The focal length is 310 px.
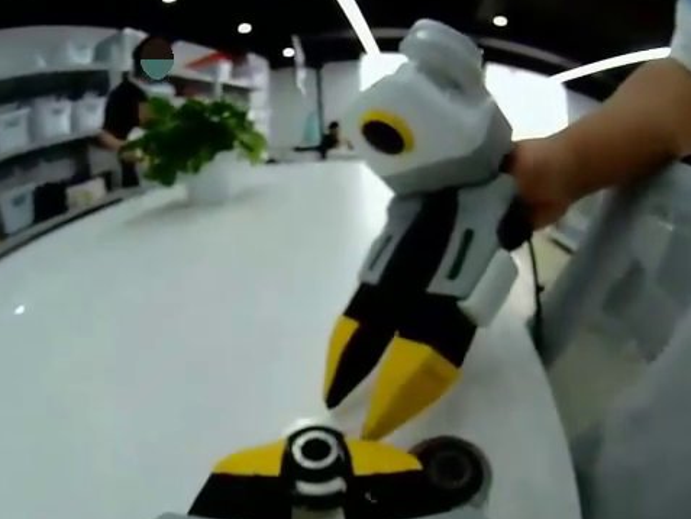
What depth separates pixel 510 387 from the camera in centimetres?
16.7

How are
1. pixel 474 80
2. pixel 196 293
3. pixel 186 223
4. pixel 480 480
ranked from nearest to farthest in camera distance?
pixel 480 480
pixel 474 80
pixel 196 293
pixel 186 223

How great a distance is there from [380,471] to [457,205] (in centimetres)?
12.6

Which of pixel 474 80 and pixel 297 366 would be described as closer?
pixel 474 80

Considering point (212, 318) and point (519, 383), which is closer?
point (519, 383)

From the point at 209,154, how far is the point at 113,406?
24.72 inches

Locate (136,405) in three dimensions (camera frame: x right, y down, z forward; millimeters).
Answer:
(-129, 88, 143)

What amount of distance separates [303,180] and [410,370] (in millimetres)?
932

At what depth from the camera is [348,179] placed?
0.995m

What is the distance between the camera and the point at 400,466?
0.078 meters

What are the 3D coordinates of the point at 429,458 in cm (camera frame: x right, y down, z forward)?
(3.9, 8.3, 10.8)

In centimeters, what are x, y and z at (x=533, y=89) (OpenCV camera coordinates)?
(301.0, -275.1, 362.5)

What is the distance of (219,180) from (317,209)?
292 millimetres

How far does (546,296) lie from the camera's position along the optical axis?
0.748 ft

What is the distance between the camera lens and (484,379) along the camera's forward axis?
0.579ft

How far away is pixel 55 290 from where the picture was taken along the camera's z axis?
287 millimetres

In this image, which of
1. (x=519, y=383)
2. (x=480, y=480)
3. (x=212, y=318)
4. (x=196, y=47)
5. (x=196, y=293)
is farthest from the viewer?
(x=196, y=47)

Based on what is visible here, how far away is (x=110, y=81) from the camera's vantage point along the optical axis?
1518 millimetres

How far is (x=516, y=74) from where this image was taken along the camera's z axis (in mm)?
3659

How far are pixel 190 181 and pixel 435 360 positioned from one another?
0.738 m

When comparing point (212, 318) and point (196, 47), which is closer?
point (212, 318)

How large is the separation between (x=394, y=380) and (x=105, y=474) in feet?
0.519

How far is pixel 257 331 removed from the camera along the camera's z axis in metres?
0.224
